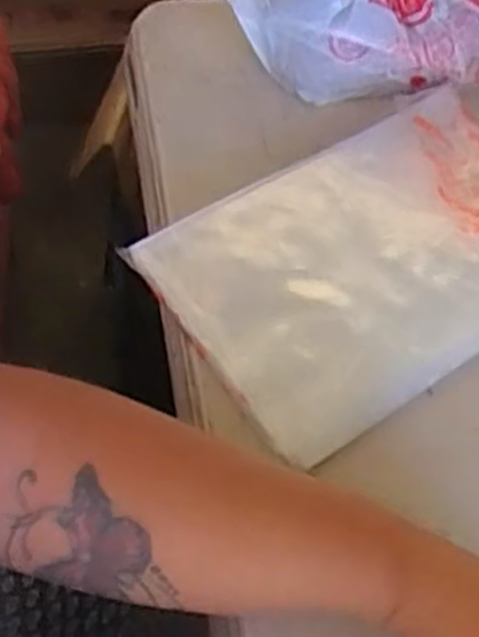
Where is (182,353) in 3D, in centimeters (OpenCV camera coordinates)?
(-3.2, 1.9, 46.8)

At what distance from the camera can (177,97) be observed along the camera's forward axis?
599 mm

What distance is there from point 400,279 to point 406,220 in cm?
4.1

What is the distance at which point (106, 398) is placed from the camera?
1.259 feet

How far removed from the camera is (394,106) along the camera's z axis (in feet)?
1.889

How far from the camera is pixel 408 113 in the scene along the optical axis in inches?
22.09

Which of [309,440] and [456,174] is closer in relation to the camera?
[309,440]

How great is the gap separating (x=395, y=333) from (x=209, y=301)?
10.5 cm

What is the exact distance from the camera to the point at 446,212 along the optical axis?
0.530m

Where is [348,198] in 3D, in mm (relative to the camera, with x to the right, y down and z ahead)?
(65, -73, 524)

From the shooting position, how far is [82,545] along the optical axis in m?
0.360

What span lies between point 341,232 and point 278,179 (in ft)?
0.167

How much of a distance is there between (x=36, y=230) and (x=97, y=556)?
3.118 feet

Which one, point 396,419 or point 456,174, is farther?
point 456,174

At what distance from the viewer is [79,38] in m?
1.364

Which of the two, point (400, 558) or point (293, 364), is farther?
point (293, 364)

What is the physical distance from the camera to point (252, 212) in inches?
20.09

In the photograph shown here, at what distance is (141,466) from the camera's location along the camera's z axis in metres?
0.363

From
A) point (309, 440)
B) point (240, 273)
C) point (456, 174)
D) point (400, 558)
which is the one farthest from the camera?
point (456, 174)

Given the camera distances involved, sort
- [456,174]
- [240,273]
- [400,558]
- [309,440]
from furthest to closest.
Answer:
1. [456,174]
2. [240,273]
3. [309,440]
4. [400,558]

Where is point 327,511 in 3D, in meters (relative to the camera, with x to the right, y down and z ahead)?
(0.035, 0.079, 0.360)

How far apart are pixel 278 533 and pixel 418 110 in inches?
12.53

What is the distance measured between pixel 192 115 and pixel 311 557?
345mm
